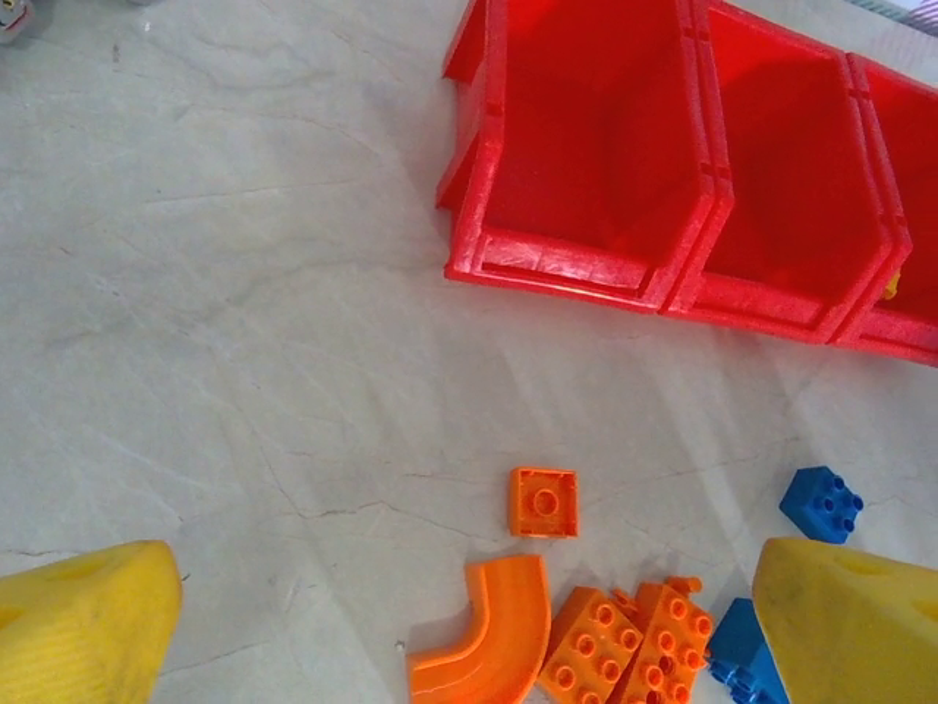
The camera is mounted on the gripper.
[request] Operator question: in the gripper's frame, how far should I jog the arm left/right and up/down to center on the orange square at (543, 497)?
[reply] It's 3.9cm right and 11.2cm down.
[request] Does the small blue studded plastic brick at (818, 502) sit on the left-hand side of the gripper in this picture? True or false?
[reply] false
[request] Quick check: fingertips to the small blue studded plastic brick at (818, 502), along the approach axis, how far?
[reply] About 18.1cm, forward only.
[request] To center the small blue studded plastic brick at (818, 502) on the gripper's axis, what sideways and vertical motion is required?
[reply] Go 19.9cm right and 14.1cm down.
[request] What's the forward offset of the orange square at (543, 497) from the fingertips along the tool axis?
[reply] The orange square at (543, 497) is 15.1cm ahead.
